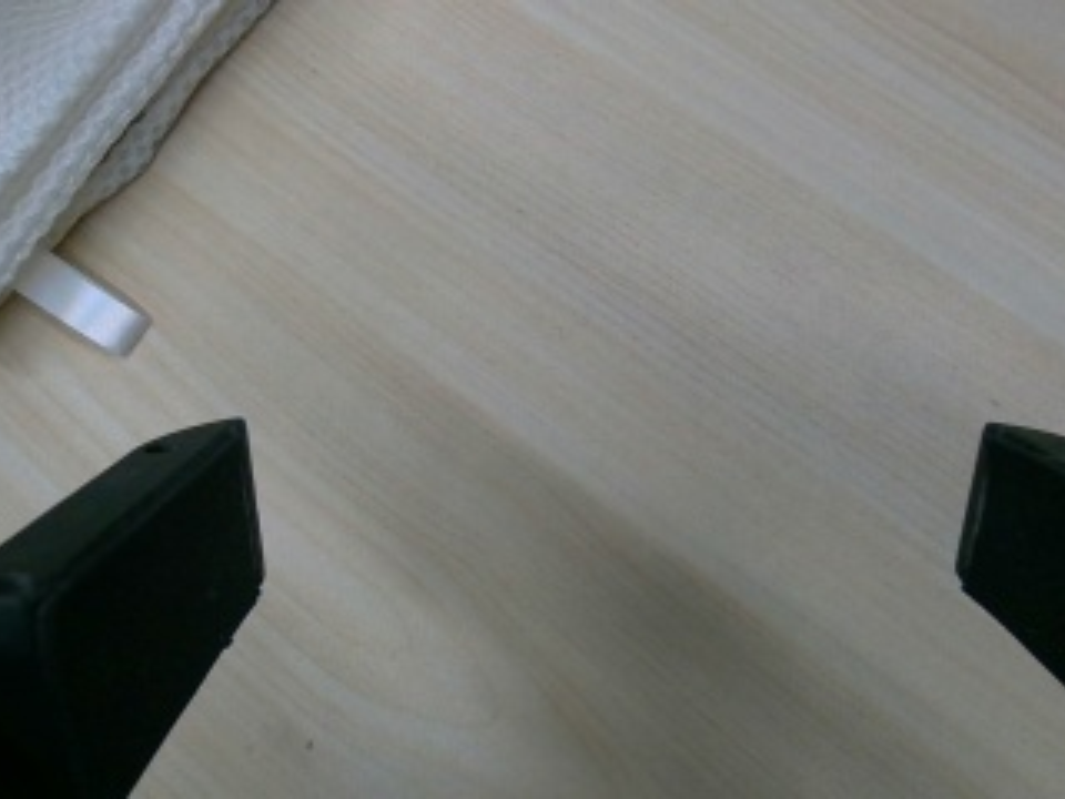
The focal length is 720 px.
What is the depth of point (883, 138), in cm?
15.7
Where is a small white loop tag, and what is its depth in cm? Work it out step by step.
Pixel: (84, 304)
Opposite edges: (67, 324), (99, 277)
Size in the image = √((99 − 67)² + (324 − 277)²) = 57 px
Real size ≈ 1.3 cm
Depth = focal length × real size / size in the image = 720 × 1.3 / 57 = 16.4 cm
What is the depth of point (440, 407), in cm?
15.3
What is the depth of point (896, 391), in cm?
14.7
